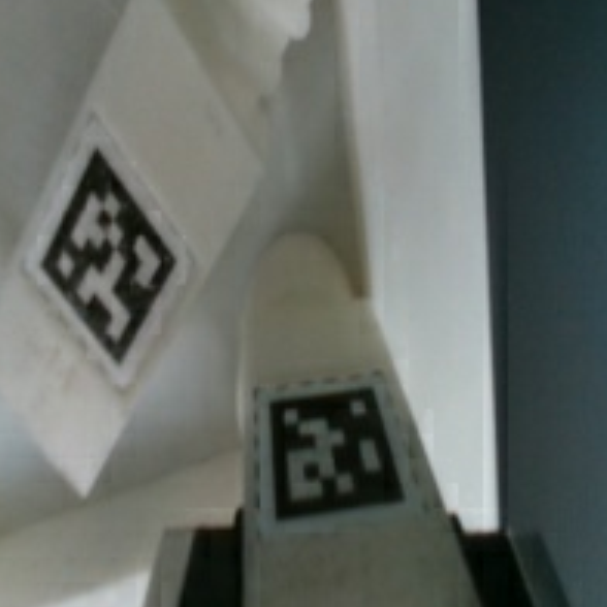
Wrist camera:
The depth of point (373,78) is 11 centimetres.
The depth of point (144,537) is 15 centimetres.
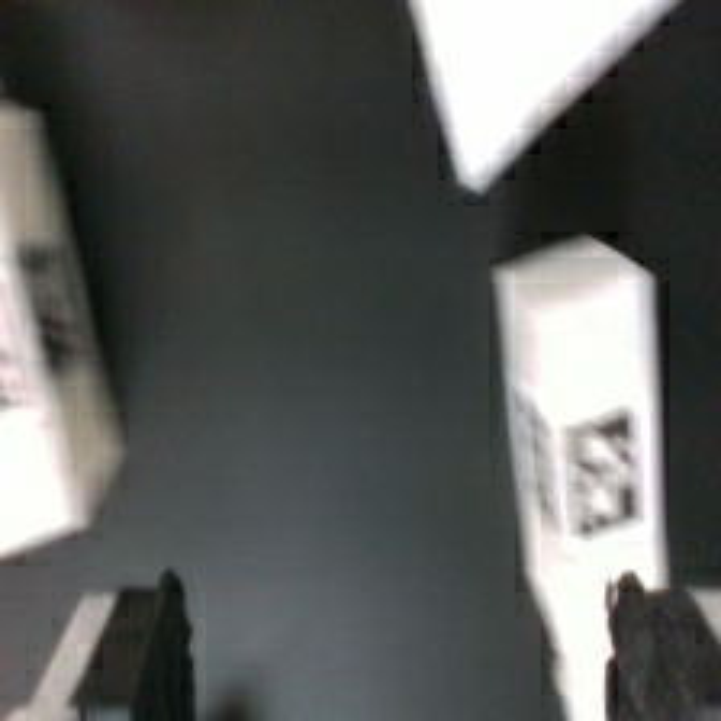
The depth of point (632,152) is 16 centimetres.
The depth of point (304,487) is 18 centimetres.
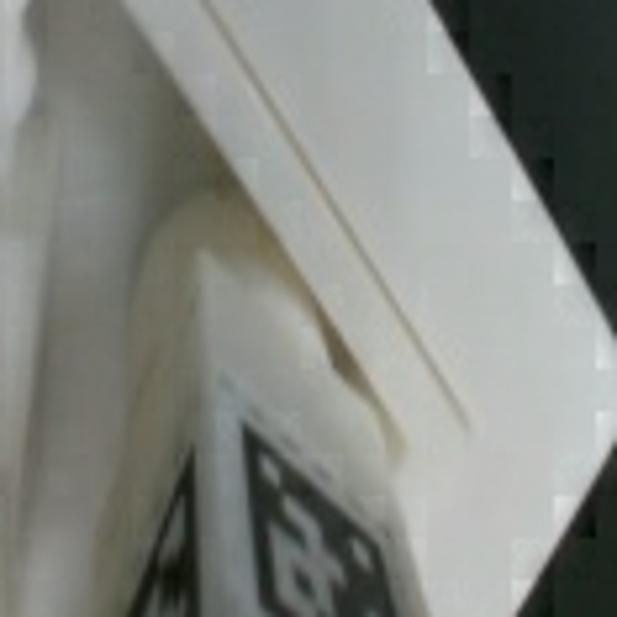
The depth of point (287,303) is 13 centimetres.
The depth of point (508,519) is 14 centimetres.
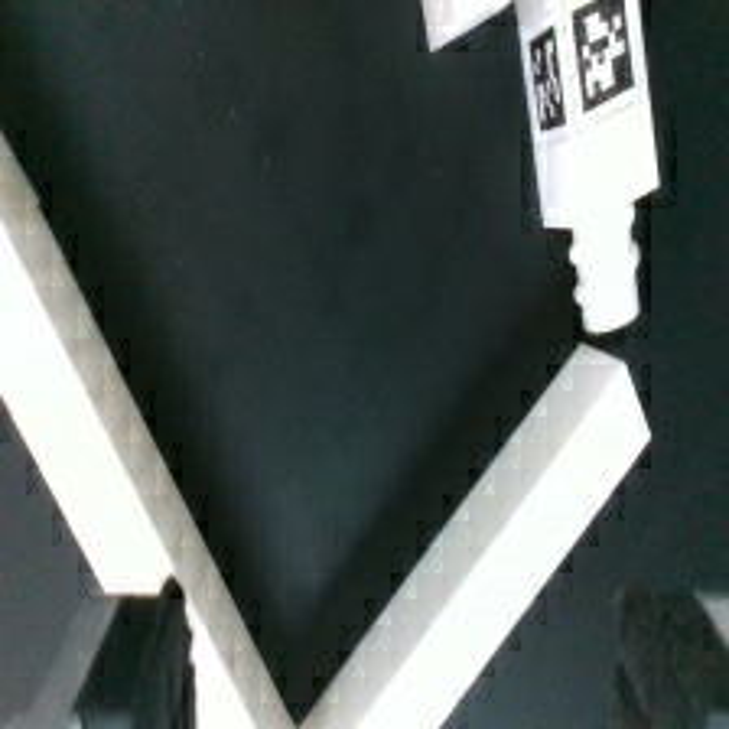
The depth of point (86,60) is 18 centimetres.
The depth of point (597,375) is 20 centimetres.
